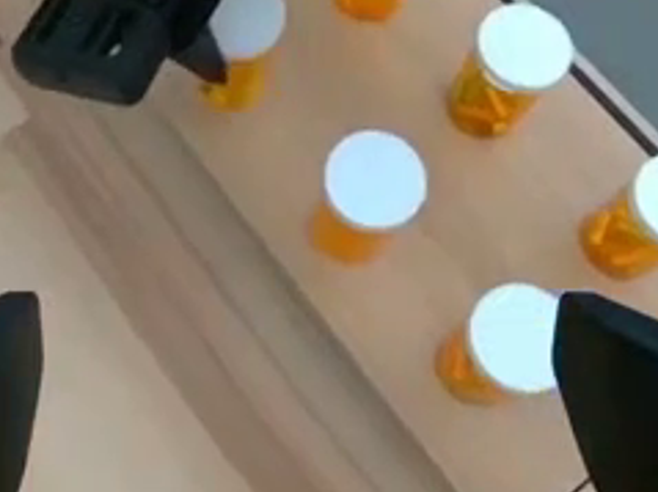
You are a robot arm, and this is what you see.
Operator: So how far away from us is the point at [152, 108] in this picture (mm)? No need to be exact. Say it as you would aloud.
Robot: Five hundred eleven millimetres.
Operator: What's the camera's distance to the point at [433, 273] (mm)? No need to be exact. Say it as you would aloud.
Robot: Four hundred fifty-nine millimetres.
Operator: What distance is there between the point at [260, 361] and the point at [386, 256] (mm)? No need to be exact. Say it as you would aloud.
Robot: Eighty-seven millimetres.
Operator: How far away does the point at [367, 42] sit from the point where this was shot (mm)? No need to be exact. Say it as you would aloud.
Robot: Four hundred ninety-three millimetres.
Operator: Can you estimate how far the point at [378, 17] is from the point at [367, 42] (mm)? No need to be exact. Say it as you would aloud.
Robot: Sixteen millimetres.
